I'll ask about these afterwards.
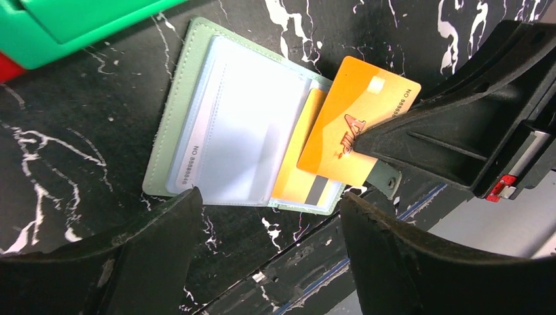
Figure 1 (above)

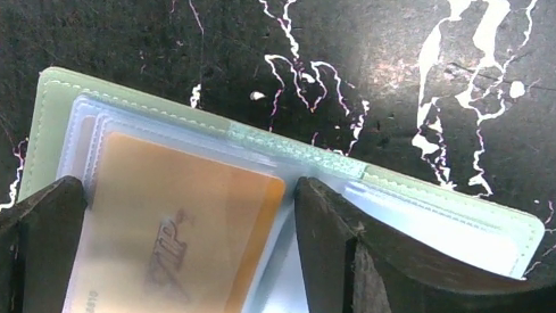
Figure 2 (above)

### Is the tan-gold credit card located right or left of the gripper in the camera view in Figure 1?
Right.

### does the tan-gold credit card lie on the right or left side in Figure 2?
Left.

